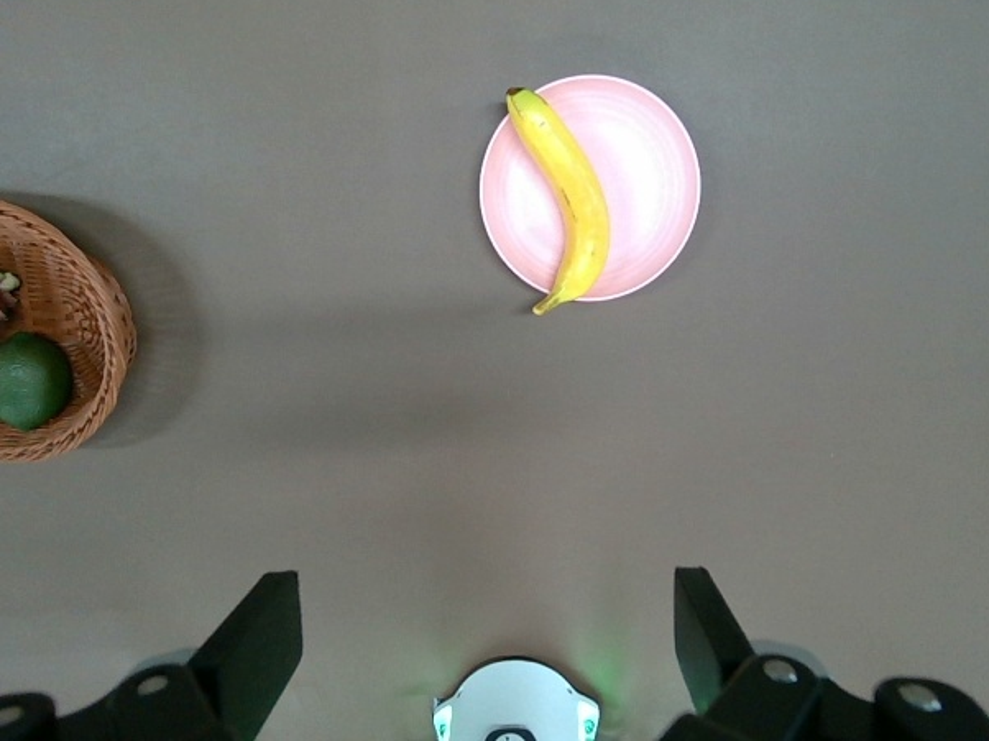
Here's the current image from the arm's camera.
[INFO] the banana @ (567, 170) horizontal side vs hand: Right.
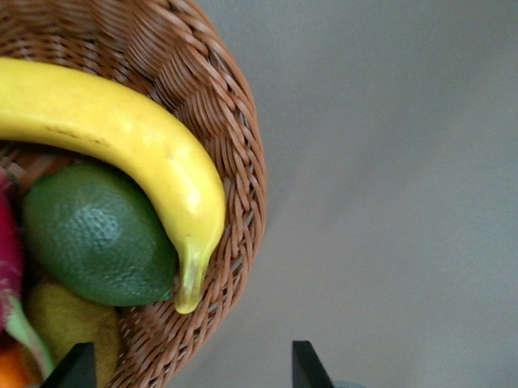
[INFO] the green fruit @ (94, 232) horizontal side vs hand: Left.
